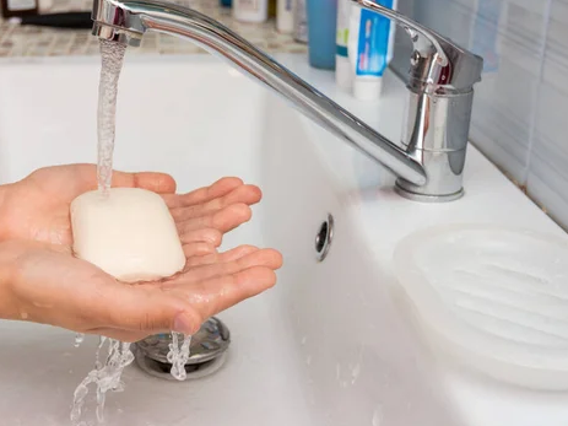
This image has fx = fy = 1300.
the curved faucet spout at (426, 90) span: 232 mm
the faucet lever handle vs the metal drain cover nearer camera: the faucet lever handle
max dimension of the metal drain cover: 66 mm
